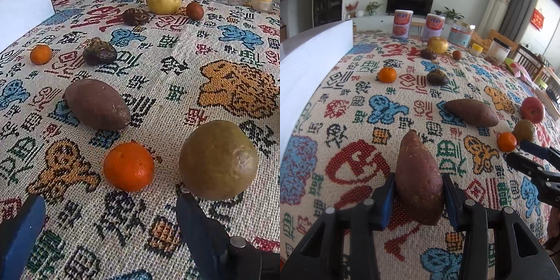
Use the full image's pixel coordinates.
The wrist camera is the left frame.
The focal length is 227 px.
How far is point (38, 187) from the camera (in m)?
0.168
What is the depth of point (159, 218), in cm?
13.4
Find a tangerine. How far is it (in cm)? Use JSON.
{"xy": [129, 166], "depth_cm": 13.8}
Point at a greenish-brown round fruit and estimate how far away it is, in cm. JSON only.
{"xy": [218, 159], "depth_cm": 11.0}
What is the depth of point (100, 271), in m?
0.118
